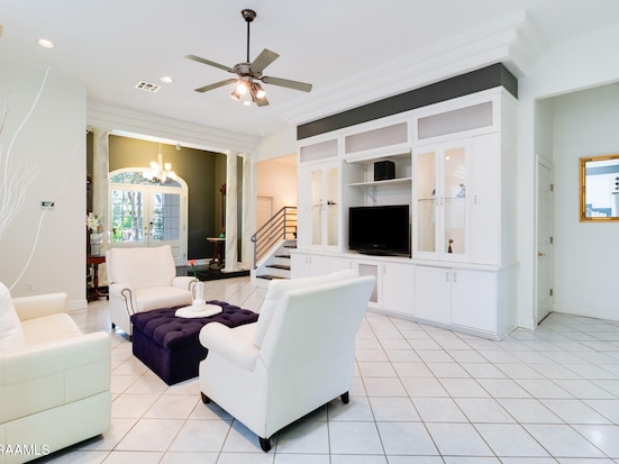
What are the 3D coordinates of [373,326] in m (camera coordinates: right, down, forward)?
(0.82, 1.21, 4.34)

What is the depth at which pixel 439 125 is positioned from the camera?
4281 mm

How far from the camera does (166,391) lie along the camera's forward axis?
2670 millimetres

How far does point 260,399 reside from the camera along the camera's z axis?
74.8 inches

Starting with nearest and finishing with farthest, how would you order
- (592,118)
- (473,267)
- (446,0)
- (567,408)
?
(567,408), (446,0), (473,267), (592,118)

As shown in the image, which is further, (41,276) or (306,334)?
(41,276)

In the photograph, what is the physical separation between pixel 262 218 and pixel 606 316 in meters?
7.38

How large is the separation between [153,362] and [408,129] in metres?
4.05

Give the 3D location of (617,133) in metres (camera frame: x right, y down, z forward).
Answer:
(4.00, -1.29, 4.40)

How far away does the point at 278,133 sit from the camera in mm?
7623

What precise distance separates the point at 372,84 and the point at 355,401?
13.2 feet

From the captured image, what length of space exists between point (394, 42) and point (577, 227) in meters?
3.58

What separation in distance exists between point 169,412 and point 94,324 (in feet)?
8.84

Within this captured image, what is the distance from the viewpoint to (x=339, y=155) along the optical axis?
5.43 metres

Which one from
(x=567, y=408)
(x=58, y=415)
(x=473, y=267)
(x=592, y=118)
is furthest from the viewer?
(x=592, y=118)

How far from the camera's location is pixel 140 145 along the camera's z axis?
29.7 ft

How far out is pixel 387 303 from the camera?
15.5 feet

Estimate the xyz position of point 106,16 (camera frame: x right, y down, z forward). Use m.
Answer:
(-2.07, -2.19, 3.42)

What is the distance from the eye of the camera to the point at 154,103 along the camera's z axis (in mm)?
5919

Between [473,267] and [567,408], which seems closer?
[567,408]

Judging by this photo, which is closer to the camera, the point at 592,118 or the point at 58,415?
the point at 58,415

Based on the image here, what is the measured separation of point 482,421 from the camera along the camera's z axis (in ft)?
7.41

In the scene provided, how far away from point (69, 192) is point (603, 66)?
692 cm
